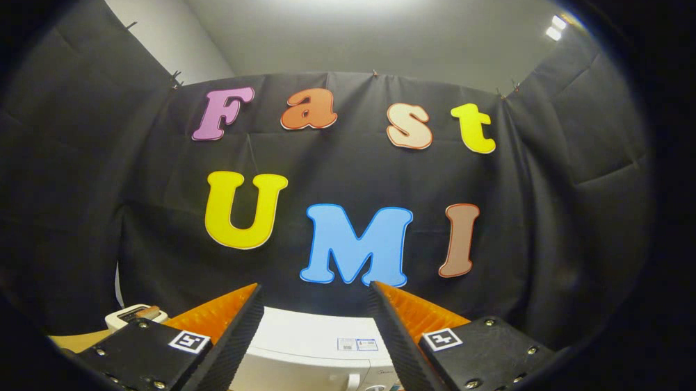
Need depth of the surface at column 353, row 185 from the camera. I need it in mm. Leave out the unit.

736

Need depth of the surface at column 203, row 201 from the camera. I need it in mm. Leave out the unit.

701

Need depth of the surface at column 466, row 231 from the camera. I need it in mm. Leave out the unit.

708

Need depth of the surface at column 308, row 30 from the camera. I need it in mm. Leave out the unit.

1426

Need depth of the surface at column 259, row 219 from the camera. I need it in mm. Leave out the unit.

696

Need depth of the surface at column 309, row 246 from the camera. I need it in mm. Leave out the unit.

683

